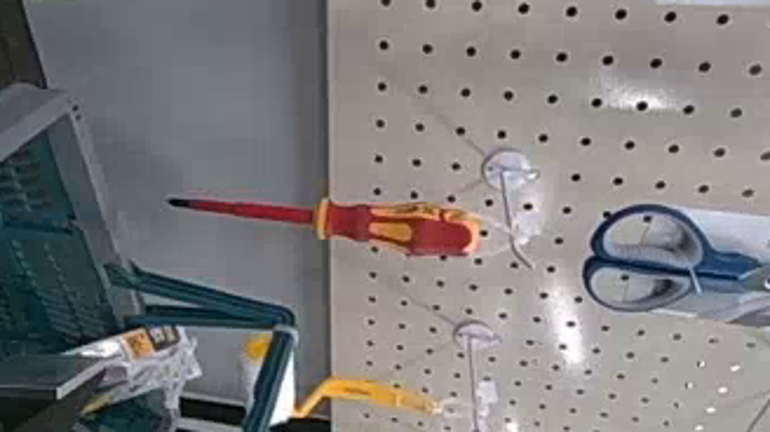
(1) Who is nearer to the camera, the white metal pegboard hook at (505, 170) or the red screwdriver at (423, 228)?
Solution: the red screwdriver
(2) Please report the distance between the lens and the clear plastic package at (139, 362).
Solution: 36.3 centimetres
